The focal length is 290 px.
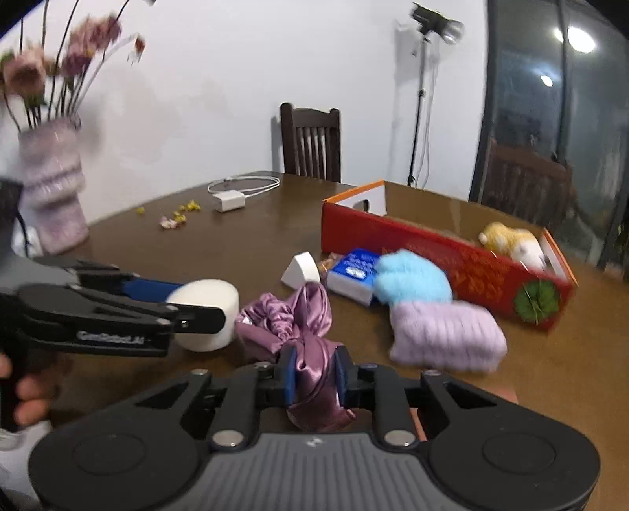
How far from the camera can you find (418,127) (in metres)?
1.51

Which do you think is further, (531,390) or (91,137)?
(91,137)

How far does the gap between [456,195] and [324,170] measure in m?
1.10

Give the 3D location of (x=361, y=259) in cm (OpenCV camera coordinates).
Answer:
(5.1, -2.8, 32.4)

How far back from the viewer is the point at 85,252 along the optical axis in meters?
0.37

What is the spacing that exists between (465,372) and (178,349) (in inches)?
9.71

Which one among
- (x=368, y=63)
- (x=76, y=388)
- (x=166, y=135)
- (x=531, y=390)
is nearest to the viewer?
(x=76, y=388)

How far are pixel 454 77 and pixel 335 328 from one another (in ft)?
6.39

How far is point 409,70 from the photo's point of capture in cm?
146.8

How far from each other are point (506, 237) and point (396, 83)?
1734mm

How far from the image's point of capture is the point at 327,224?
0.37 metres

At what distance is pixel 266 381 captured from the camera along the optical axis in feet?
0.32

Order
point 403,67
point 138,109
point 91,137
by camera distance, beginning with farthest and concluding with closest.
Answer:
point 403,67 > point 138,109 > point 91,137

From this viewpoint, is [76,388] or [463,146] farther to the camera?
[463,146]

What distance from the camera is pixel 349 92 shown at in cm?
118.3

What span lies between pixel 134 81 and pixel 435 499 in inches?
29.85

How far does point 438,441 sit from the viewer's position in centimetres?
5.2

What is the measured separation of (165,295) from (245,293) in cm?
10.7

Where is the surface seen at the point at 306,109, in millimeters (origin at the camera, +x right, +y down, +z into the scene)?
(-35, -615, 899)

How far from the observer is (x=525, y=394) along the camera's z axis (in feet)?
0.64

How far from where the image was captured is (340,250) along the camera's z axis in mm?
375

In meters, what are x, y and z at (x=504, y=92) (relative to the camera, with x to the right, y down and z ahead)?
(1.244, -1.265, 1.308)

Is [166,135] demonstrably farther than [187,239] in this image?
Yes
